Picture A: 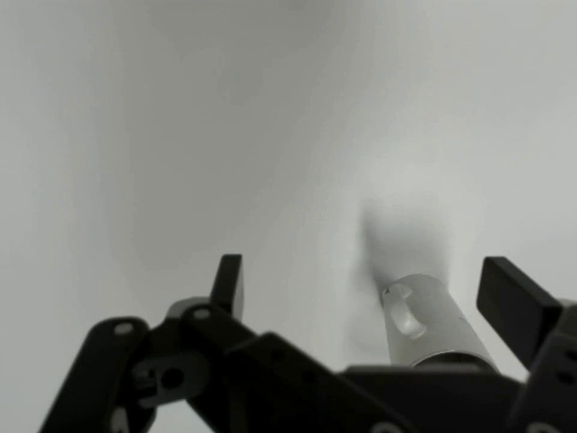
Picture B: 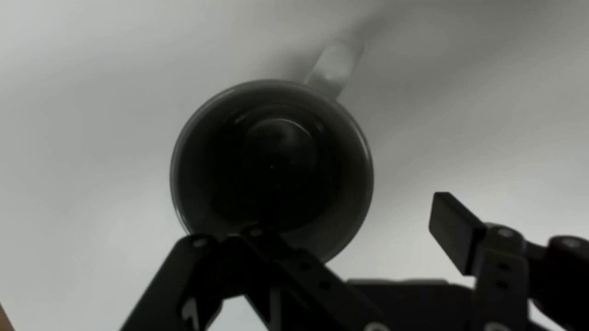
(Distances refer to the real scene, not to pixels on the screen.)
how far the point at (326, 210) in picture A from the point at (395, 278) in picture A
10.5 cm.
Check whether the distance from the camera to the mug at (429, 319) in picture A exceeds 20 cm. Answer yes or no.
Yes.
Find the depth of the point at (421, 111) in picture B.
25.4 cm.
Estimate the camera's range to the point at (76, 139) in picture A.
41.7 cm.
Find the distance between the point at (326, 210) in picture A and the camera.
43.1 cm.
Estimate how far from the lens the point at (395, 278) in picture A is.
45.7 cm.
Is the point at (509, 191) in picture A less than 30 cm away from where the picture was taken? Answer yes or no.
No.
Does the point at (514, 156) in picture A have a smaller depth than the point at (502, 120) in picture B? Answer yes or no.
No.
